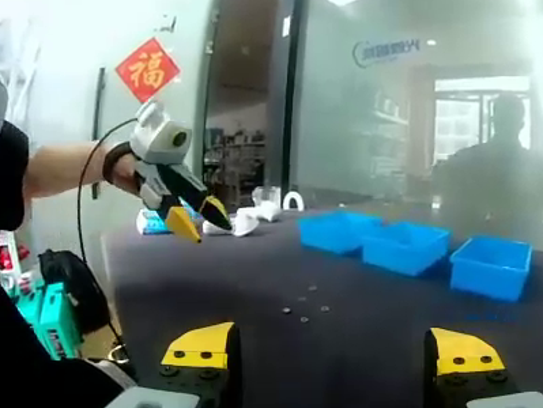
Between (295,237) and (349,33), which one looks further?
(349,33)

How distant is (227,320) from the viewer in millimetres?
310

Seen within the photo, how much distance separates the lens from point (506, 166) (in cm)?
49.0

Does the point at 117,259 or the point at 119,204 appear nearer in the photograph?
the point at 117,259

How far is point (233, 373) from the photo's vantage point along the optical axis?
0.071m

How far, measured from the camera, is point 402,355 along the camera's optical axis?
0.225 meters

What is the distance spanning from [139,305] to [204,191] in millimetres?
178

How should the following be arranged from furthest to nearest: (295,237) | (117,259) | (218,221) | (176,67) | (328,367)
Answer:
(176,67) > (295,237) > (117,259) > (218,221) > (328,367)

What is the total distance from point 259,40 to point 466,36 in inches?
46.93

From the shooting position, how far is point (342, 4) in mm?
831

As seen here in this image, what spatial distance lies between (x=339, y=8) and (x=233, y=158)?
115.7 cm

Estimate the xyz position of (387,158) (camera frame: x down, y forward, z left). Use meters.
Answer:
(-0.131, 0.766, -0.326)

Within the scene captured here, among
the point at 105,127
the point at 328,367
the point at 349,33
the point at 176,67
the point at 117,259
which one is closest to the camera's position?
the point at 328,367

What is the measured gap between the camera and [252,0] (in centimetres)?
145.1

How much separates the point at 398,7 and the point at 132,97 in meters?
1.566

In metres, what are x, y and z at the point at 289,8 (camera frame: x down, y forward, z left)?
(-0.803, 1.000, -0.029)

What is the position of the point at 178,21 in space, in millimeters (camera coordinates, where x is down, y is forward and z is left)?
(-1201, 1605, 701)

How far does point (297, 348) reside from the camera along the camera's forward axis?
0.840 feet

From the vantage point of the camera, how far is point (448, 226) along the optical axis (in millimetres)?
631

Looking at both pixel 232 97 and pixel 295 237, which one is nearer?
pixel 295 237

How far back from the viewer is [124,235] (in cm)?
63.8

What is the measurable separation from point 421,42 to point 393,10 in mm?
161

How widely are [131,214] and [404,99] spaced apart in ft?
5.462
